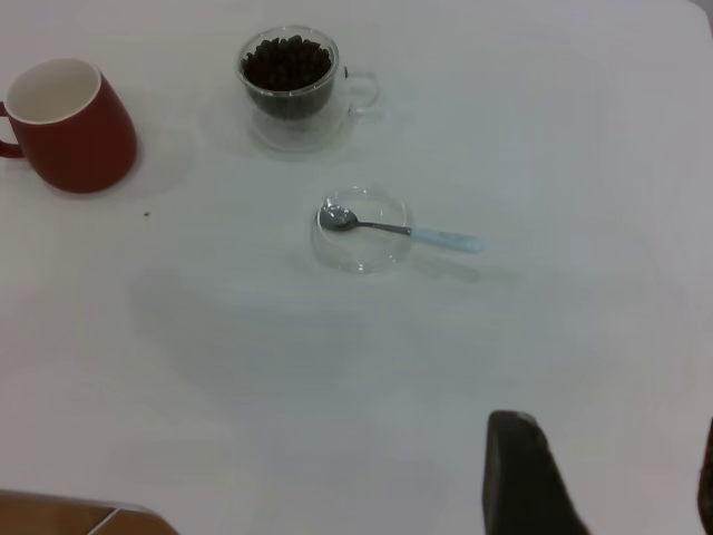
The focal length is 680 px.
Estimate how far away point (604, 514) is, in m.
0.444
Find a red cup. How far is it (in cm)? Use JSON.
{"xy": [70, 122], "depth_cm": 53.3}
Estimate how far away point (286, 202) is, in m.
0.588
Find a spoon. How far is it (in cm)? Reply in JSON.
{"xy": [335, 217], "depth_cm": 56.9}
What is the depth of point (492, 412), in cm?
47.9
